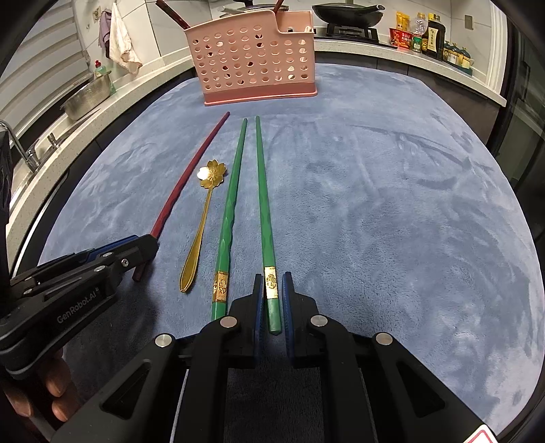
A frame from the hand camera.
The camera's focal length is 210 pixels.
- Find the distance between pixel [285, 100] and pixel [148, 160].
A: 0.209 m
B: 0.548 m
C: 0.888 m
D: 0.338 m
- A: 0.209 m
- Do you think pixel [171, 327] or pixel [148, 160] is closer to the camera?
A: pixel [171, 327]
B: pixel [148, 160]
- A: pixel [171, 327]
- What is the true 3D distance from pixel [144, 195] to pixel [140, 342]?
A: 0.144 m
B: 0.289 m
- A: 0.144 m
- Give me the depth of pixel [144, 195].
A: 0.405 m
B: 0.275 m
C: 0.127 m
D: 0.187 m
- D: 0.187 m
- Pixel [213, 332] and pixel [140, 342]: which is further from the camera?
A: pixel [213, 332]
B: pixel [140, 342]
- B: pixel [140, 342]
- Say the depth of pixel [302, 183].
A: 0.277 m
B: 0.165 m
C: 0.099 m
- B: 0.165 m
